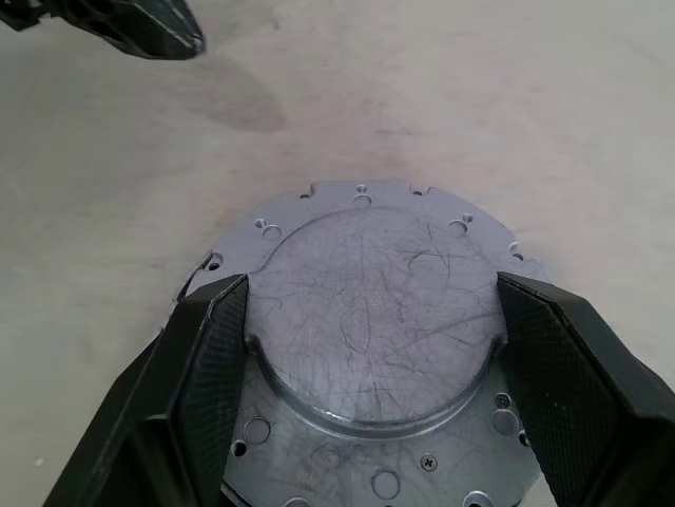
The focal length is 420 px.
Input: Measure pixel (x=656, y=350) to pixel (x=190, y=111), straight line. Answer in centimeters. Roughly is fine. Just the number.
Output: 19
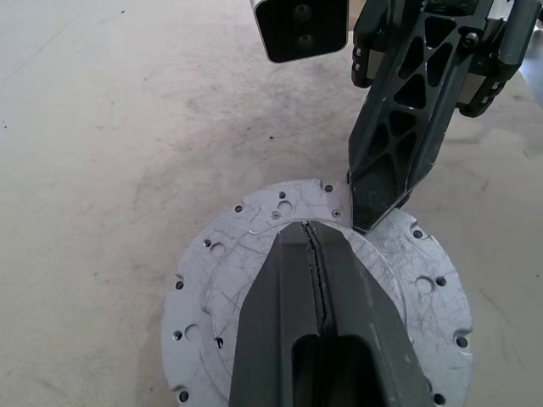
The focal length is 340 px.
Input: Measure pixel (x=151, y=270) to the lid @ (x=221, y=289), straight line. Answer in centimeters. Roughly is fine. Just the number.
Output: 4
